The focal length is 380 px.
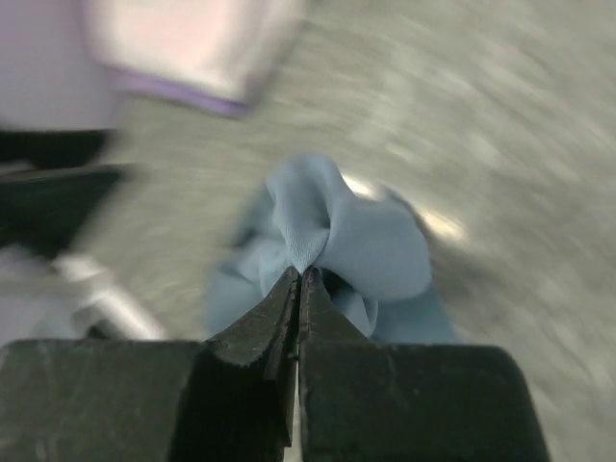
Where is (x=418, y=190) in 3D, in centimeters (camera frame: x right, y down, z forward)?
(11.3, -4.3, 41.9)

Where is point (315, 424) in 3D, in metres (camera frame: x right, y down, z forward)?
(0.000, 0.015, 0.030)

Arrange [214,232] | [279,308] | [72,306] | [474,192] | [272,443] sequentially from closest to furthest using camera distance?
[272,443] → [279,308] → [474,192] → [214,232] → [72,306]

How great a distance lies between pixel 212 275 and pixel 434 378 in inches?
20.85

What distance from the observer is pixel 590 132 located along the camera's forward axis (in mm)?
352

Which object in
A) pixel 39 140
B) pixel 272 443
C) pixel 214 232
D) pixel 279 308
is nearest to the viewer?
pixel 272 443

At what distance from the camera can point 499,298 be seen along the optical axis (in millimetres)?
367

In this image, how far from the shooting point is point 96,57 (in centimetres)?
62.9

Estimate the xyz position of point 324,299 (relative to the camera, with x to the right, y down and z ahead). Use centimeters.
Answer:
(0.3, 2.0, 10.7)

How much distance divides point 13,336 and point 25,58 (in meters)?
0.516

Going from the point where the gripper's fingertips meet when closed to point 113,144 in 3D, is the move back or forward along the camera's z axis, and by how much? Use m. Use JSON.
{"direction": "forward", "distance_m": 0.191}

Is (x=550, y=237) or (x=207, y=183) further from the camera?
(x=207, y=183)

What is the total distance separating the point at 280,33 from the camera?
0.525m

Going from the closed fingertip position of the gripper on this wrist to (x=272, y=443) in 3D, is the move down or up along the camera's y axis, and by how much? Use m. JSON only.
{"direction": "down", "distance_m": 0.024}

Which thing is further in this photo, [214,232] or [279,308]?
[214,232]

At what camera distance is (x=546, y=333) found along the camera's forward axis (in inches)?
13.56

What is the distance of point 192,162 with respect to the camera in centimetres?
58.7

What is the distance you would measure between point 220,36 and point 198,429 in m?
0.550

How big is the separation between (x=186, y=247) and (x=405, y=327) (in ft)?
1.125

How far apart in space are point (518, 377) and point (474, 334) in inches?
14.87

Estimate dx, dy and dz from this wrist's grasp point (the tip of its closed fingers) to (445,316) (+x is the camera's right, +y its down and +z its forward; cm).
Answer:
(13.8, 7.1, 23.7)

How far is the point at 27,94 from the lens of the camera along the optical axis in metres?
0.577

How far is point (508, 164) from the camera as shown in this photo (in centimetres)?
38.0

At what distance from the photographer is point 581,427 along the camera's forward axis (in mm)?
323

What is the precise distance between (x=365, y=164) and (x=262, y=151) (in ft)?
0.512

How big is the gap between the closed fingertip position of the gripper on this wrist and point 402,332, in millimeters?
281
